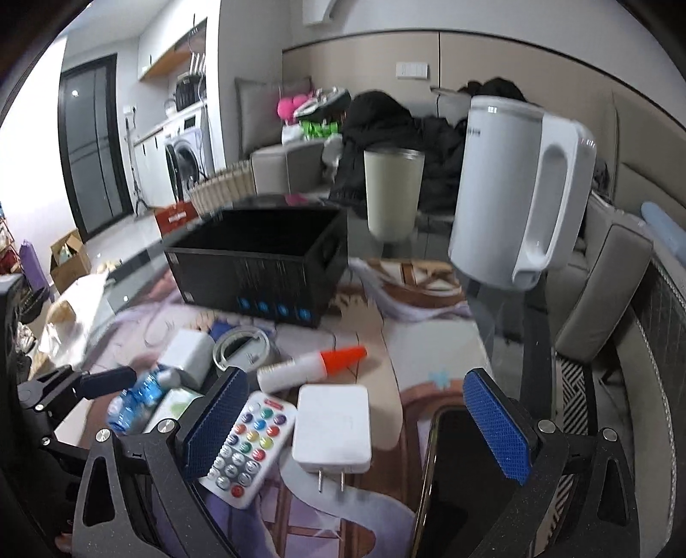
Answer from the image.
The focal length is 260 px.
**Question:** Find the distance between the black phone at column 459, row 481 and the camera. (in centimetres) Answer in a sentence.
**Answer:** The camera sees the black phone at column 459, row 481 at a depth of 12.2 centimetres.

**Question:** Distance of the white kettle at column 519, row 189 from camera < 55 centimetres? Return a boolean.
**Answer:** true

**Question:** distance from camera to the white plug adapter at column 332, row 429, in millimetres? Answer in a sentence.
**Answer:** Looking through the camera, the white plug adapter at column 332, row 429 is about 140 millimetres away.

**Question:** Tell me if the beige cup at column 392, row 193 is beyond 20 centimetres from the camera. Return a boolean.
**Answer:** true

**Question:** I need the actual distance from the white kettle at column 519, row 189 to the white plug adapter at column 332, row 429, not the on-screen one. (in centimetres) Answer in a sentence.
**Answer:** Between the white kettle at column 519, row 189 and the white plug adapter at column 332, row 429, the distance is 27.9 centimetres.

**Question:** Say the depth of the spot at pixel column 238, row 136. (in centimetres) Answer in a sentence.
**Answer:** In camera coordinates, the spot at pixel column 238, row 136 has a depth of 119.2 centimetres.

